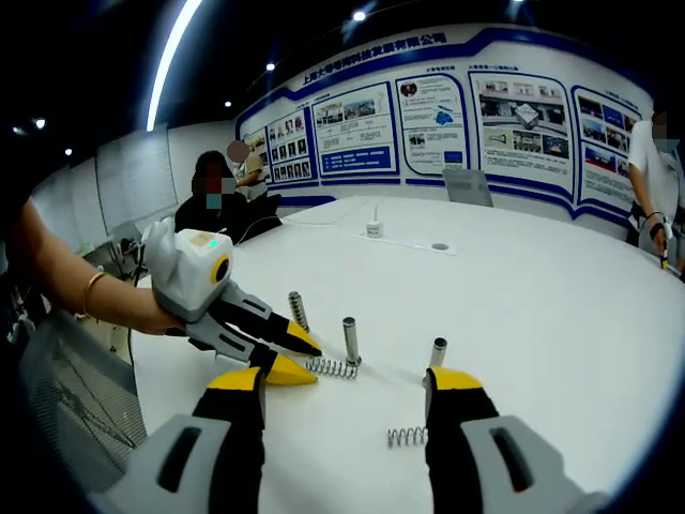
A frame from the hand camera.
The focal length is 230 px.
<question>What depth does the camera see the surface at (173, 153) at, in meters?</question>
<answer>3.033 m.</answer>
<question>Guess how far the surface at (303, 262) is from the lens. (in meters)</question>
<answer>0.478 m.</answer>
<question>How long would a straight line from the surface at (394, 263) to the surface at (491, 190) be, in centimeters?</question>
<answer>188.3 cm.</answer>
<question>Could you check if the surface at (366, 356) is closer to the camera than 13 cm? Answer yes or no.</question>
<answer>No.</answer>
